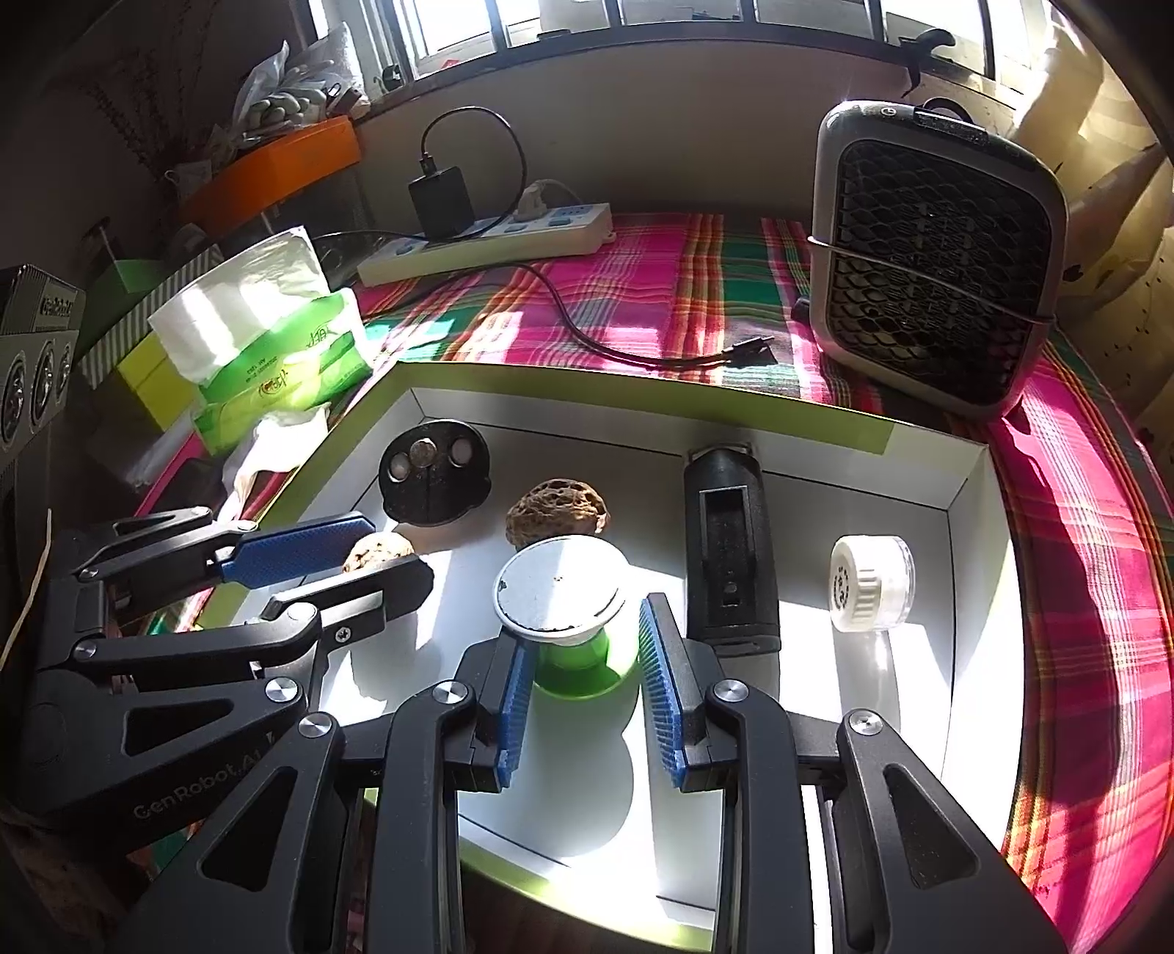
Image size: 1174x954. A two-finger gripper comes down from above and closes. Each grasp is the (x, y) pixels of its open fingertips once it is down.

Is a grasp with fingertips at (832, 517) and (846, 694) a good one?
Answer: Yes

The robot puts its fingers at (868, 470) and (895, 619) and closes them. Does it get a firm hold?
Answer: No

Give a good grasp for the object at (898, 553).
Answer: [[797, 601], [917, 594]]

